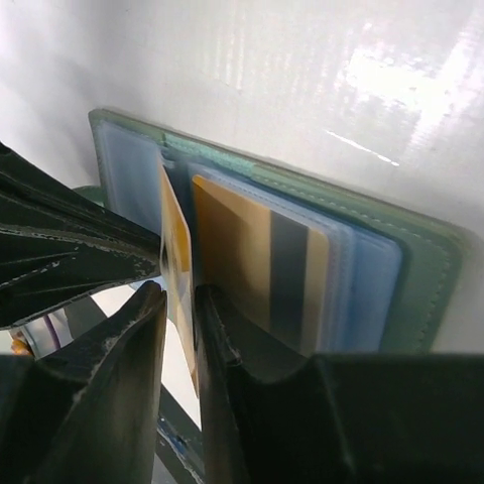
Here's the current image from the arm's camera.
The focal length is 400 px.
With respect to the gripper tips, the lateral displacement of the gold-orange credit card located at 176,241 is 0.1 centimeters to the left.
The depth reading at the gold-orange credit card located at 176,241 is 14.2 centimeters.
